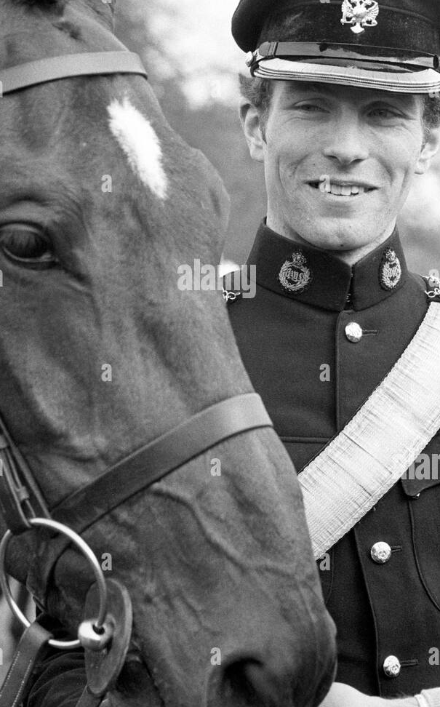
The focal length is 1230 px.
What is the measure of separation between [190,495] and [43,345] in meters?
0.41

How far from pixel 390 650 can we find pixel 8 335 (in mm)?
1184

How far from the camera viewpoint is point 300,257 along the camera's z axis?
321cm

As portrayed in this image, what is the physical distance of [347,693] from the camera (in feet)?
8.25

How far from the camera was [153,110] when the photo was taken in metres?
2.61

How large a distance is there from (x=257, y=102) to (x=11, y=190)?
1113 millimetres

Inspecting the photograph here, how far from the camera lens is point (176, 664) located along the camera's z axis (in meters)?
2.30

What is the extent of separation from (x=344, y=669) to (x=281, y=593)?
74cm

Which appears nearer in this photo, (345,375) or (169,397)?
(169,397)

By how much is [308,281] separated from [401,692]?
105cm

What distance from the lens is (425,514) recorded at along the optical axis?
3.02 m

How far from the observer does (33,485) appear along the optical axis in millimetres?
2454

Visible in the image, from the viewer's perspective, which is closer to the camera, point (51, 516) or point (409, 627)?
point (51, 516)

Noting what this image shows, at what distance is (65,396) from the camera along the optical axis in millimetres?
2382

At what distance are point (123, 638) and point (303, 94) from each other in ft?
4.79

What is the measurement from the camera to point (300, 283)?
10.6 ft

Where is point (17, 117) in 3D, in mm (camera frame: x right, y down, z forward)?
(-408, -474, 2467)

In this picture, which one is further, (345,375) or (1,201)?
(345,375)

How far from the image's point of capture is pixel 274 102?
3.17 m

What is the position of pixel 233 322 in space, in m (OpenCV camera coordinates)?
(0.04, -0.08, 3.29)

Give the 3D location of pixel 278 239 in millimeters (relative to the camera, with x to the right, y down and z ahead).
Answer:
(155, -299, 3240)
